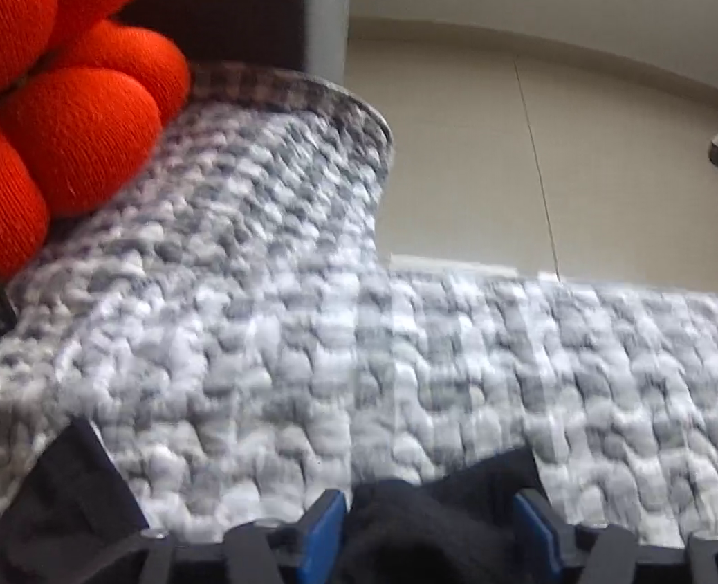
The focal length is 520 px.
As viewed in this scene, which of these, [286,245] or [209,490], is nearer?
[209,490]

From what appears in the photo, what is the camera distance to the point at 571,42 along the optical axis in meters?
1.719

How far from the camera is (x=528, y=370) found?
0.742 feet

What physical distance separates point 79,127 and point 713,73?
2203 mm

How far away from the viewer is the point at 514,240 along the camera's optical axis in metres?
0.958

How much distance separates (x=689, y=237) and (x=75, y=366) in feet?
3.898

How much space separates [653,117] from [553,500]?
172.9 cm

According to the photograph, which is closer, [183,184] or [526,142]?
[183,184]

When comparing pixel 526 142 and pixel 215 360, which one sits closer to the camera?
pixel 215 360

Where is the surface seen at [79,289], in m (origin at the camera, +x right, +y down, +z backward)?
(-0.173, -0.008, -0.287)

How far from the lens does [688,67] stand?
163.2 cm

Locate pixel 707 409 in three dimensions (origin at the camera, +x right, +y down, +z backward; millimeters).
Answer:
(172, 53, -209)

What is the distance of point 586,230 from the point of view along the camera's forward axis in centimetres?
99.3

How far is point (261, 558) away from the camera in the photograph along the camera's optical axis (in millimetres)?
79

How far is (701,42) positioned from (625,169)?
3.270ft

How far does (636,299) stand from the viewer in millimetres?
274

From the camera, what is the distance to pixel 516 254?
927 millimetres

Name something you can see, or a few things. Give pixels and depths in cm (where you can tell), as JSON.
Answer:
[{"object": "black garment", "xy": [436, 577]}, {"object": "grey-and-white quilt", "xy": [643, 412], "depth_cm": 20.9}, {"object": "red knobbly cushion", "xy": [66, 57], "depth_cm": 34.0}]
